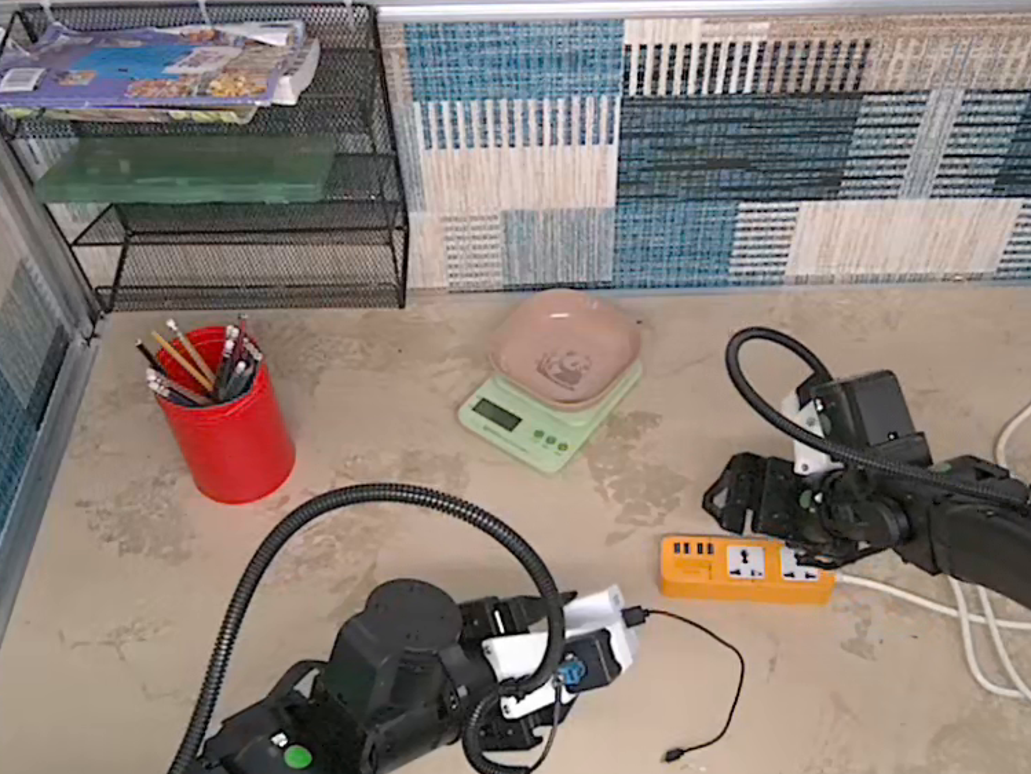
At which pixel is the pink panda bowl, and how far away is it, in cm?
(565, 347), 112.4 cm
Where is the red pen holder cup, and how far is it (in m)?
(215, 391), 1.002 m
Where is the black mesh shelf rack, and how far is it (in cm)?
(249, 150), 107.3 cm
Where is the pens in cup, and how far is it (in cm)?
(194, 364), 99.7 cm
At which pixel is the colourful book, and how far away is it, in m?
(179, 73), 0.831 m
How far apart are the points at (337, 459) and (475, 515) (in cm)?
57.0
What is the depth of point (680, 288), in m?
1.28
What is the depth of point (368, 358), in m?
1.18
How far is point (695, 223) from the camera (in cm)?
120.8
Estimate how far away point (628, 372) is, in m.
1.10
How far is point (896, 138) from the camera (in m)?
1.12
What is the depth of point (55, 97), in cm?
80.6
